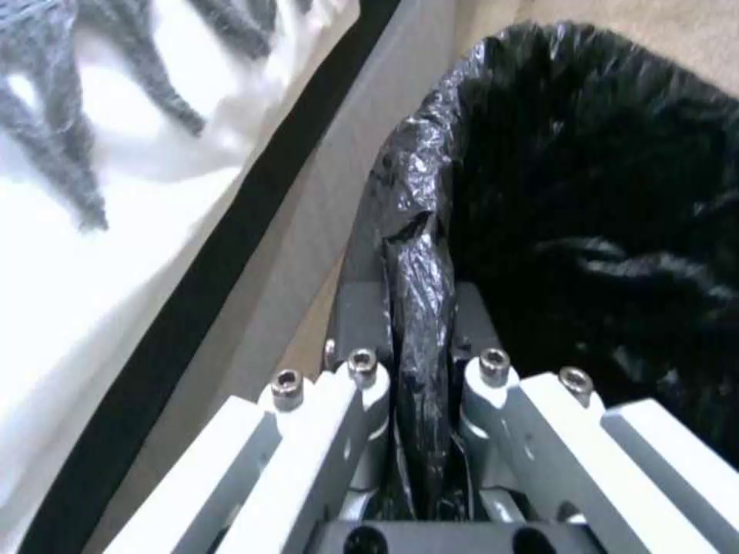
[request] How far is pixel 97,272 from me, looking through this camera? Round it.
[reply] 24 cm
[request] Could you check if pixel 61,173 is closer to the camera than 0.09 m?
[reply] no
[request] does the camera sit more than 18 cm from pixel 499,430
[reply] no
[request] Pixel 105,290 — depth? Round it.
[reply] 25 cm
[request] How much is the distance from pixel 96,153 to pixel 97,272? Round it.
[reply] 6 cm
